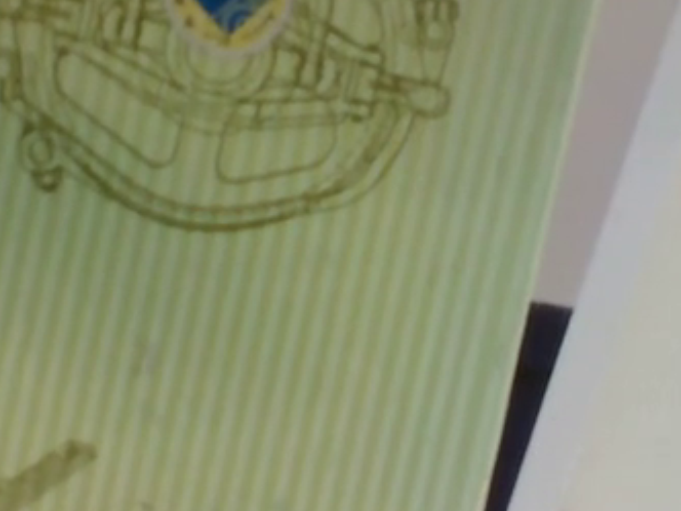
The surface at (298, 25) sits 17.6 cm from the camera.
The camera is separated from the surface at (255, 323) by 17.5 cm.
In the real scene, the surface at (21, 23) and the surface at (298, 25) are separated by 3.9 cm, point to point.
The surface at (636, 103) is at a depth of 19.8 cm.
From where the picture was taken, the surface at (74, 440) is about 17.4 cm away.
The actual distance between the surface at (255, 323) and the surface at (636, 103) is close to 7.1 cm.
From where the picture was taken, the surface at (21, 23) is about 17.5 cm away.
